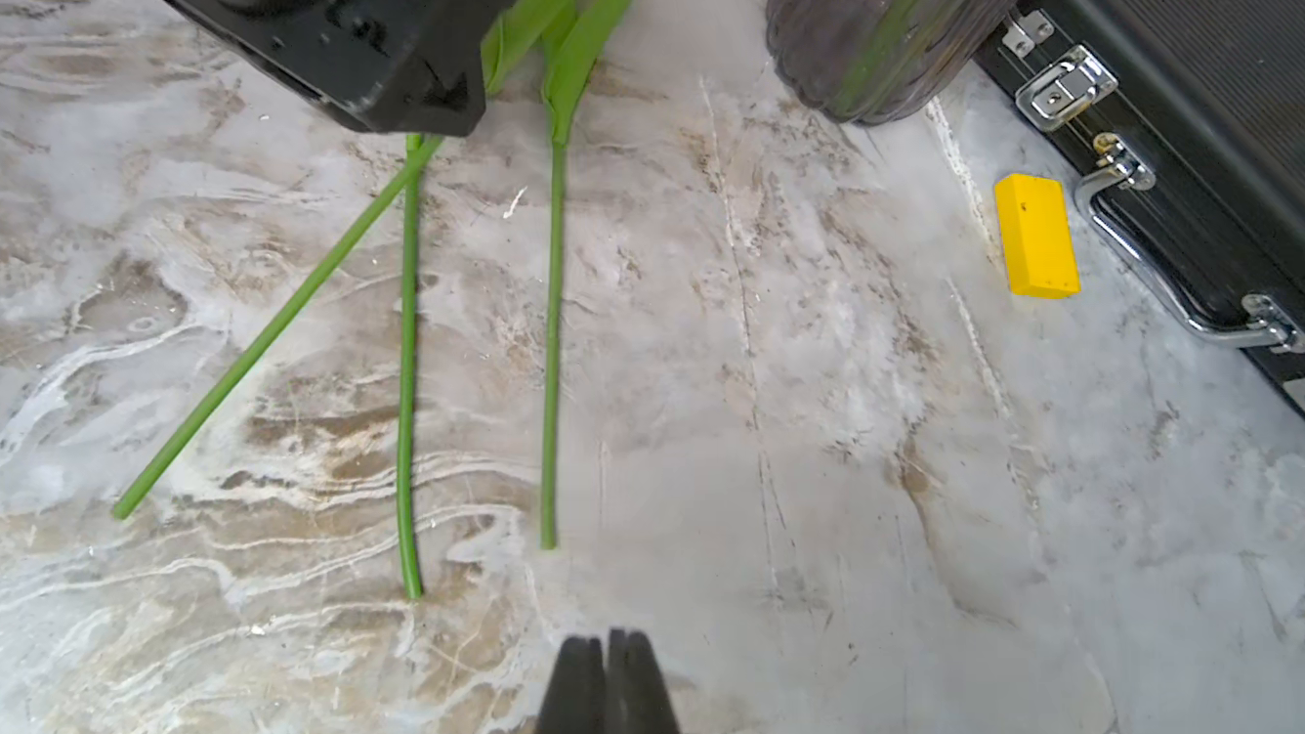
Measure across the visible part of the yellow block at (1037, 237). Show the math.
Physical size ~ 6.2 cm
Edges: (1027, 175), (1047, 296)
Size in pixels = sqrt((1047 - 1027)**2 + (296 - 175)**2) = 123 px
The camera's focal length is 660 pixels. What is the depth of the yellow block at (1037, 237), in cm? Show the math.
Depth = focal length * physical size / size in pixels = 660 * 6.2 / 123 = 33.3 cm
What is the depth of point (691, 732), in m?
0.250
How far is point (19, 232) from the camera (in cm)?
24.8
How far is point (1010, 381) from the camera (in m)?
0.327
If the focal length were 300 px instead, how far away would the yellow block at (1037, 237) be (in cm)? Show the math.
Depth = focal length * physical size / size in pixels = 300 * 6.2 / 123 = 15.1 cm
